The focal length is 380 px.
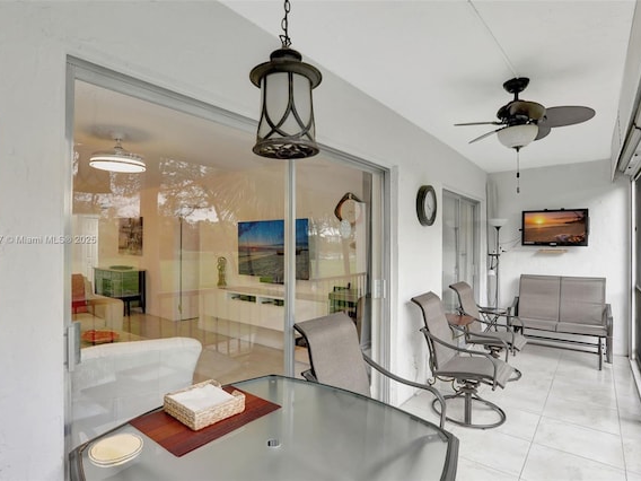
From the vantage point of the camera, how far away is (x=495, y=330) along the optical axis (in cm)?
510

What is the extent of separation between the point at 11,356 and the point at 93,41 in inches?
43.6

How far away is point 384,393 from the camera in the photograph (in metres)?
3.20

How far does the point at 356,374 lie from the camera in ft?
7.80

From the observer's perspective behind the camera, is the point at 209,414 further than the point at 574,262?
No

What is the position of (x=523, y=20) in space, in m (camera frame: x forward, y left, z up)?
(2.02, -1.08, 1.17)

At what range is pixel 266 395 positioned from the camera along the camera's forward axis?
5.25ft

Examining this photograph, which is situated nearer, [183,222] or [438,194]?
[183,222]

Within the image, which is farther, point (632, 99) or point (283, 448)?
point (632, 99)

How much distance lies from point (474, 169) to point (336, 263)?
354cm

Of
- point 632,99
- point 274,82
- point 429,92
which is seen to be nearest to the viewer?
point 274,82

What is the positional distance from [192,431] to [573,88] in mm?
3347

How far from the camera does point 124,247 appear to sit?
5.33 ft

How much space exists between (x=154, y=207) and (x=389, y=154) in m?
2.08

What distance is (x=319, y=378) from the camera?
2131 millimetres

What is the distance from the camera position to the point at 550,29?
211 centimetres

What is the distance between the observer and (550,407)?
11.3 feet

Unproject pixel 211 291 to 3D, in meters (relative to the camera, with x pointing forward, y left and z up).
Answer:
(2.05, 0.60, -0.28)

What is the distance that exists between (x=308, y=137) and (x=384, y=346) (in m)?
2.43

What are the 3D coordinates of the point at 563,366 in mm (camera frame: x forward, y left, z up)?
(4572, -2916, -1511)

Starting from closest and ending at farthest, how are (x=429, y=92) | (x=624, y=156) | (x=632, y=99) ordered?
1. (x=632, y=99)
2. (x=429, y=92)
3. (x=624, y=156)

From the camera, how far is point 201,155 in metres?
1.95

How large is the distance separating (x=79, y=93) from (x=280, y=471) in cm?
149
